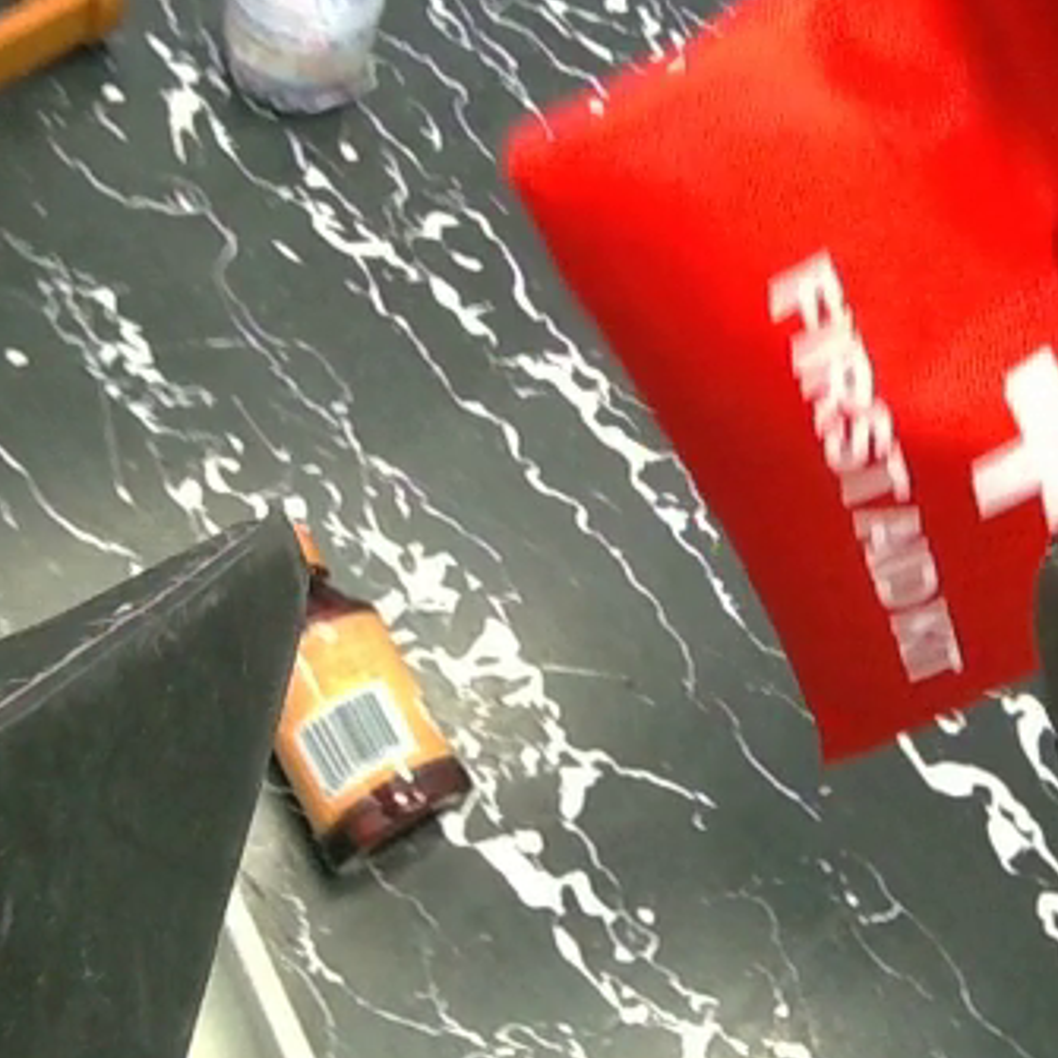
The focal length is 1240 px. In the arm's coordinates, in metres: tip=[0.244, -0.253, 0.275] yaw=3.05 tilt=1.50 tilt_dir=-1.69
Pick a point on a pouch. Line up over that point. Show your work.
Pouch: at (920, 235)
Spot straight below the gripper: (336, 970)
Gap right in the image ≈ 0.050 m
Gap up in the image ≈ 0.078 m
Image right, in the arm's axes = (cos(yaw), sin(yaw)) = (cos(3.05), sin(3.05)) = (-0.996, 0.091)
Image up, in the arm's axes = (-sin(yaw), cos(yaw)) = (-0.091, -0.996)
Move = gap right · image right + gap up · image up = 0.050 · (-0.996, 0.091) + 0.078 · (-0.091, -0.996) = (-0.057, -0.073) m
Target = tip + move = (0.244, -0.253) + (-0.057, -0.073) = (0.187, -0.326) m
Distance to move = √((-0.057)² + (-0.073)²) = 0.093 m
Lined up before moving (within 0.02 m)? 0.093 ≥ 0.02, so no
